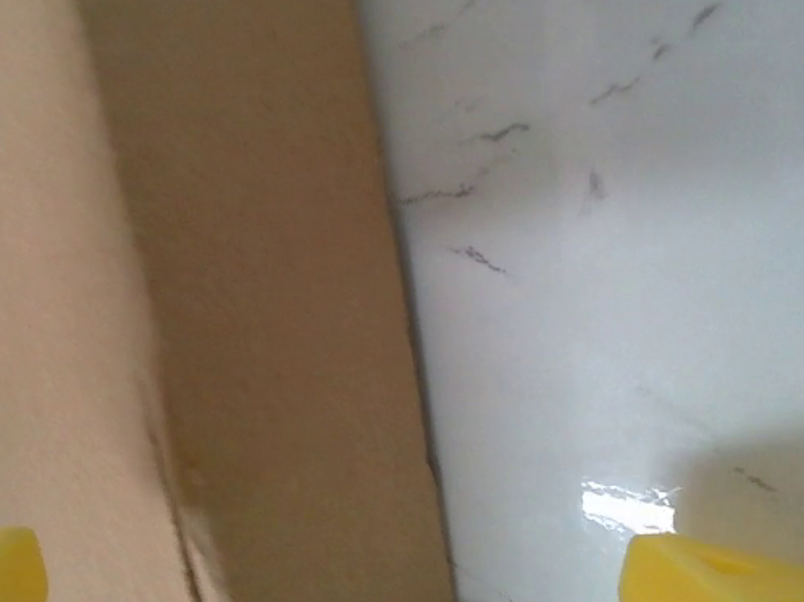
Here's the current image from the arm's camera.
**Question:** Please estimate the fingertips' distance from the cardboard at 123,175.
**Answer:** 6.3 centimeters

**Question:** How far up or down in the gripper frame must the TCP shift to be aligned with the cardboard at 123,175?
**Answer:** up 5.3 centimeters

